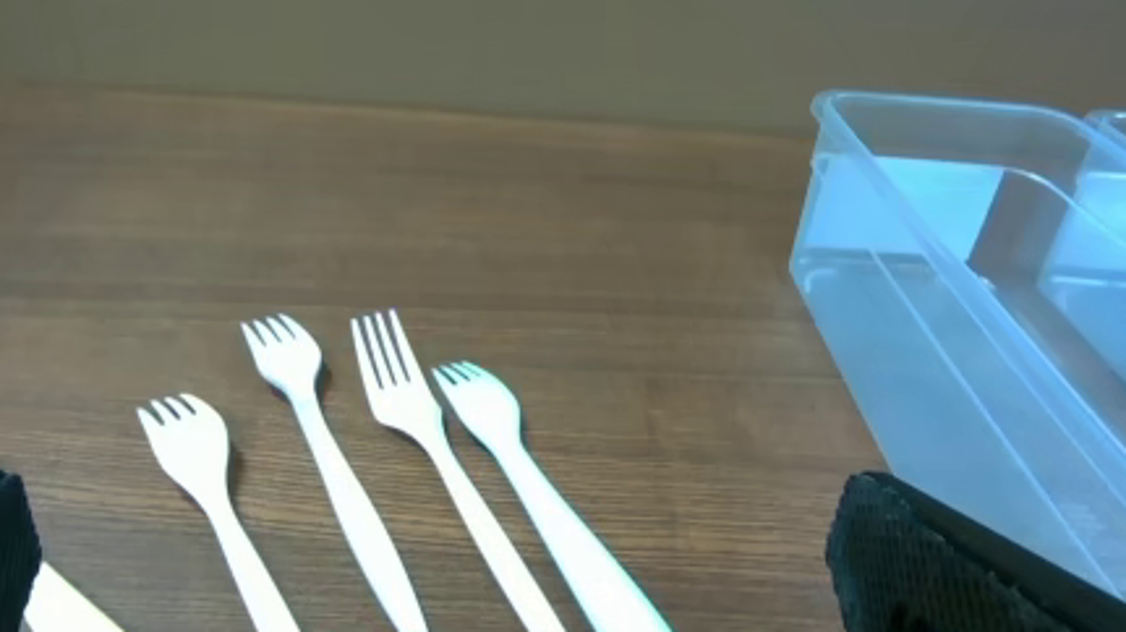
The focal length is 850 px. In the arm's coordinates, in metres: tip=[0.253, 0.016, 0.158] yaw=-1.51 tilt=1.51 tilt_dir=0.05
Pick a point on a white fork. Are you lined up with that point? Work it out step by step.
White fork: pixel (401, 398)
Going straight down, the gripper lands: below the image
Gap right in the image ≈ -0.005 m
Gap up in the image ≈ 0.202 m
Image right, in the arm's axes = (cos(yaw), sin(yaw)) = (cos(-1.51), sin(-1.51)) = (0.061, -0.998)
Image up, in the arm's axes = (-sin(yaw), cos(yaw)) = (0.998, 0.061)
Move = gap right × image right + gap up × image up = -0.005 × (0.061, -0.998) + 0.202 × (0.998, 0.061) = (0.201, 0.017) m
Goal = tip + move = (0.253, 0.016) + (0.201, 0.017) = (0.454, 0.033) m
Distance to move = √(0.201² + 0.017²) = 0.202 m
Lined up (within 0.02 m)? 0.202 ≥ 0.02, so no
